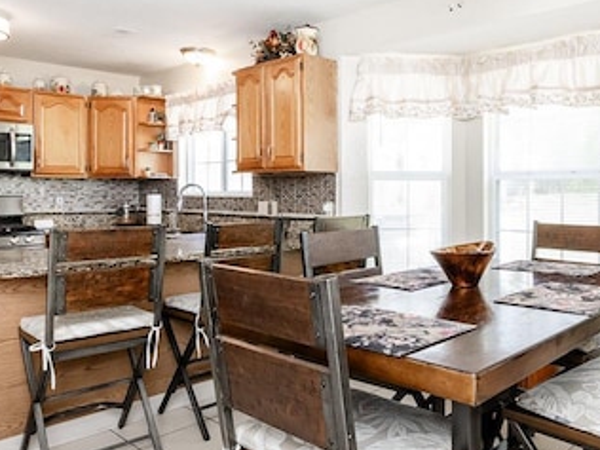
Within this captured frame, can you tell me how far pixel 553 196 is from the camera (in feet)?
10.6

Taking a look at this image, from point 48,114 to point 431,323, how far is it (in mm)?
4817

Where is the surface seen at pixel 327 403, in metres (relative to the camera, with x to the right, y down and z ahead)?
(0.06, 0.36, 1.12)

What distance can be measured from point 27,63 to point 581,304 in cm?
545

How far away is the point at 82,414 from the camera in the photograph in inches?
112

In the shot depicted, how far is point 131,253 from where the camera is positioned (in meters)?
2.50

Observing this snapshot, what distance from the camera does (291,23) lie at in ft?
13.3

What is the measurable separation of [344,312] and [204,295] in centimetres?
42

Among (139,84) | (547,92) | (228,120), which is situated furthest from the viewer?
(139,84)

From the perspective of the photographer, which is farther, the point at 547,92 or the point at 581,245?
the point at 547,92

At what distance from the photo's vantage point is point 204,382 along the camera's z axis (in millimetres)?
3358

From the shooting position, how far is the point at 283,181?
445 cm

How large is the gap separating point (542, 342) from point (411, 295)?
2.17 ft

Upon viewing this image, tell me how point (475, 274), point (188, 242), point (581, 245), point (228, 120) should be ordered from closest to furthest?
point (475, 274) → point (581, 245) → point (188, 242) → point (228, 120)

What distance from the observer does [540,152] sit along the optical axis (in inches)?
130

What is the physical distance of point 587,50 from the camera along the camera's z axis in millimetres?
2841

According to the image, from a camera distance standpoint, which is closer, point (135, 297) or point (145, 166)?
point (135, 297)

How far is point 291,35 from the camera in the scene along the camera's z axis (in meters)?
4.05

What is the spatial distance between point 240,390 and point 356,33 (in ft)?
9.65

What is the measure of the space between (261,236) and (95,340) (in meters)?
0.82

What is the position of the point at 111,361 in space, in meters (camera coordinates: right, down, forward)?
(-0.89, 0.67, 2.99)

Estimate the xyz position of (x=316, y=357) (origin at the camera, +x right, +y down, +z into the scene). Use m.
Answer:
(0.05, 0.32, 1.35)

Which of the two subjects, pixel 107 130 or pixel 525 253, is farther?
pixel 107 130
